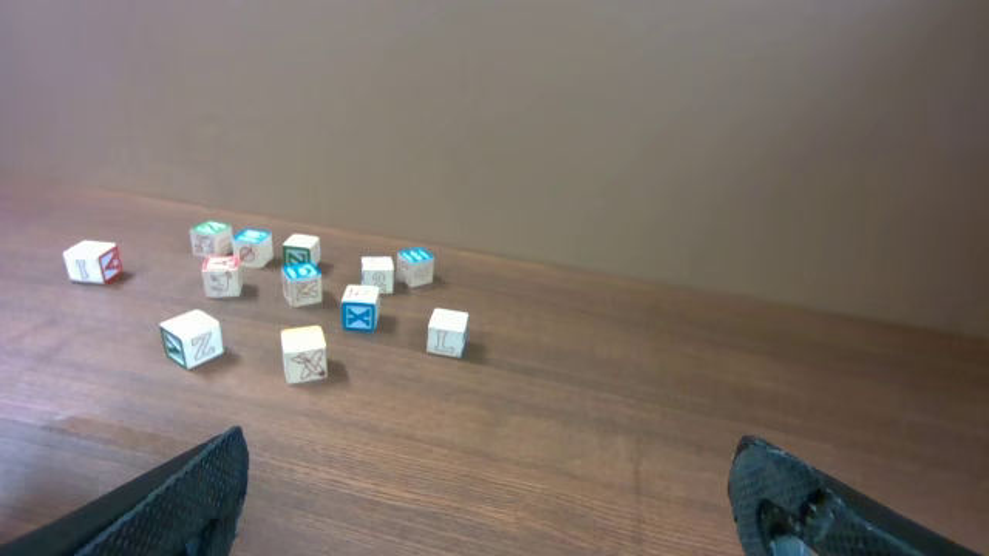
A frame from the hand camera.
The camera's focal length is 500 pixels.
| fingertip distance (the blue-faced cube located at x=359, y=301) (cm) | 36.5 |
| sideways offset of the whitish double block located at x=190, y=331 from fingertips (cm) | left by 22.5 |
| the whitish double block located at x=190, y=331 approach depth from the gripper tips (cm) | 24.7 |
